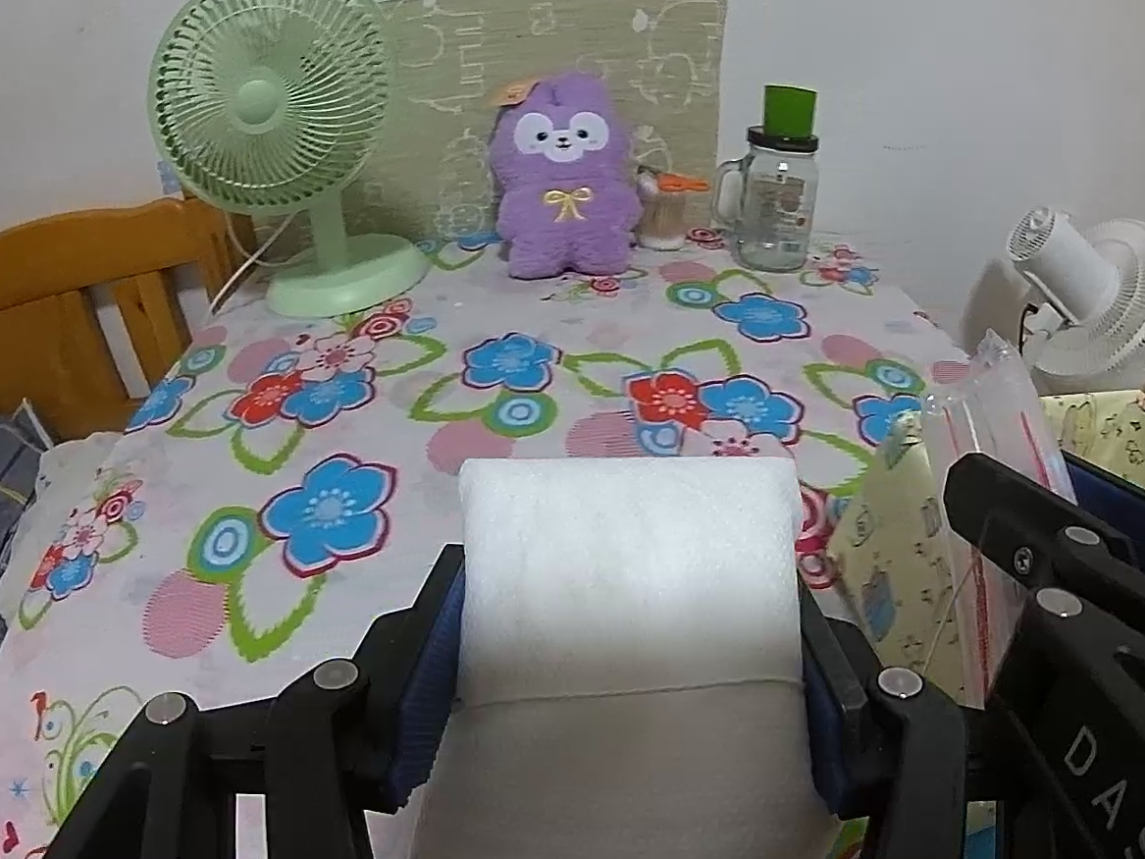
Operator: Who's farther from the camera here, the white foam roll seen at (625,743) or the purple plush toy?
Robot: The purple plush toy is farther.
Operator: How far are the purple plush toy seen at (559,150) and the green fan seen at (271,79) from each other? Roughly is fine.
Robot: About 28 centimetres.
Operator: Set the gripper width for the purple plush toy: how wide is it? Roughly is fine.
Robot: It measures about 13 centimetres.
